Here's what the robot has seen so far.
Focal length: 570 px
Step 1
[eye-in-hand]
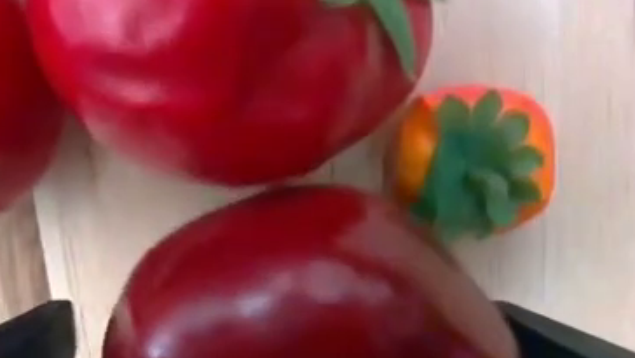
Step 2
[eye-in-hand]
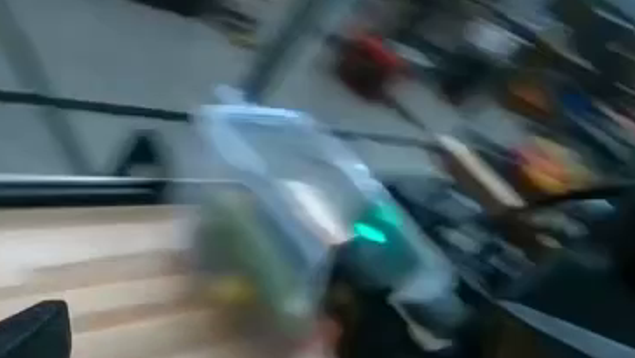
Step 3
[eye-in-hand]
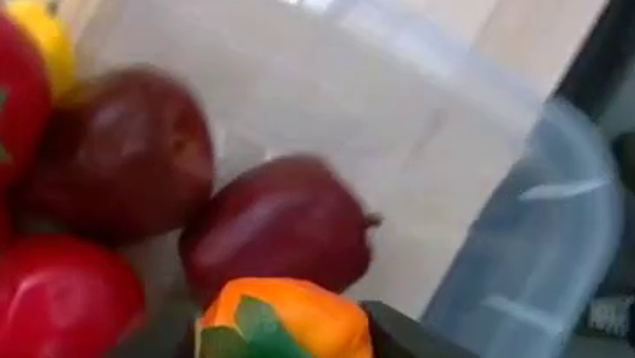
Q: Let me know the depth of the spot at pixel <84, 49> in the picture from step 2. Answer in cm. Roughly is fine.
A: 259
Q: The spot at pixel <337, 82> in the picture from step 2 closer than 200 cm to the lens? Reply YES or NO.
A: NO
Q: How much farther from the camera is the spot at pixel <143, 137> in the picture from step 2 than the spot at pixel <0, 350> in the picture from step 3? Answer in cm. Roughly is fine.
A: 46
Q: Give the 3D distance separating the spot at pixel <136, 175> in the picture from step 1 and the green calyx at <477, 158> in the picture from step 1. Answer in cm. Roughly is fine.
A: 8
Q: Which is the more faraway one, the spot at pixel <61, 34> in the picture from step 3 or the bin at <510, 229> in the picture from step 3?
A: bin at <510, 229> in the picture from step 3
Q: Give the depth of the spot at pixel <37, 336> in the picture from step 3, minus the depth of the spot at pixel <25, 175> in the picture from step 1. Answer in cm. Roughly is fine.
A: 8
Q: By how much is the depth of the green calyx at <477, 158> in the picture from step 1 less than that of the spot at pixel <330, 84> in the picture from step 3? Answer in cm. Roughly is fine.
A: 20
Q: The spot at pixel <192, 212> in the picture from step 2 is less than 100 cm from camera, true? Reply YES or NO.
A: YES
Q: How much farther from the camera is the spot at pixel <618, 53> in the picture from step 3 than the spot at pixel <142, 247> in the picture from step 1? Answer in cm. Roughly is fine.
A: 21
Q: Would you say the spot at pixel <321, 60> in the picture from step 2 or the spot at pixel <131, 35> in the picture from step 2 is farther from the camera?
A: spot at pixel <321, 60> in the picture from step 2
